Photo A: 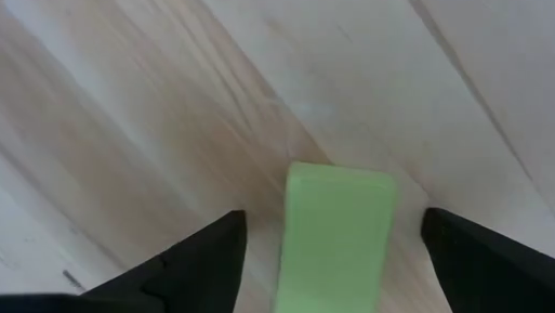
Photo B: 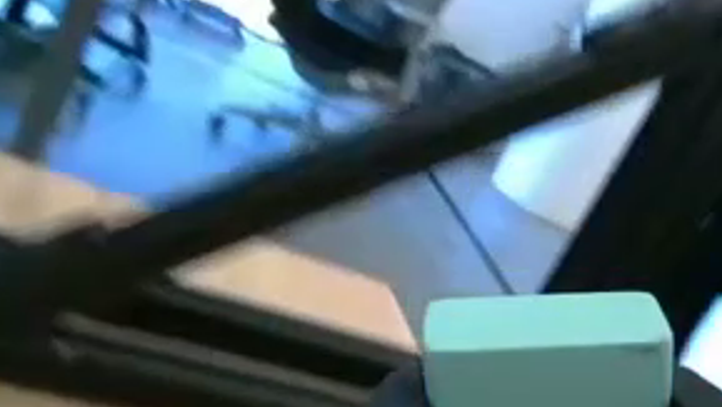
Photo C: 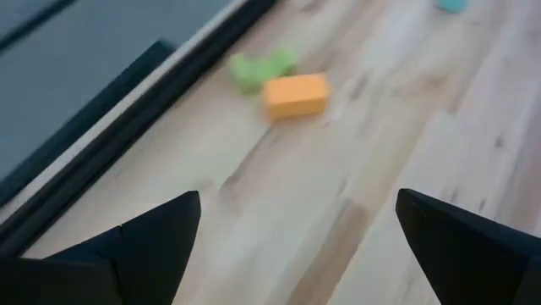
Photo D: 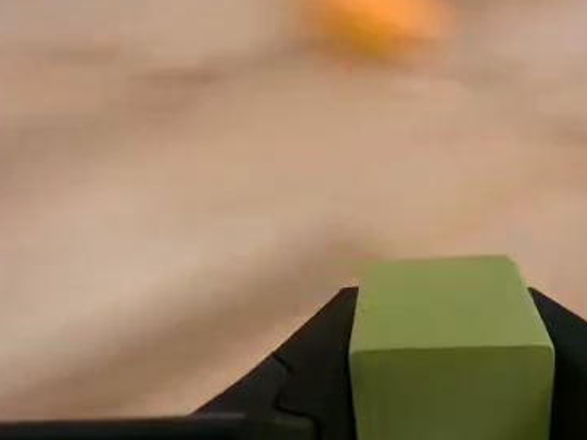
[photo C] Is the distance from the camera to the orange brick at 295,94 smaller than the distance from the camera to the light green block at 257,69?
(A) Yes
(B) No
A
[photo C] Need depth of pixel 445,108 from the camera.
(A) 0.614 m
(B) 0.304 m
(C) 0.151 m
B
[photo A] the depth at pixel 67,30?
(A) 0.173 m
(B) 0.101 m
B
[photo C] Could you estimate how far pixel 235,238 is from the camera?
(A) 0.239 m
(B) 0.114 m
A
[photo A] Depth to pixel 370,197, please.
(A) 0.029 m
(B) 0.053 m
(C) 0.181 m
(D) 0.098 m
D
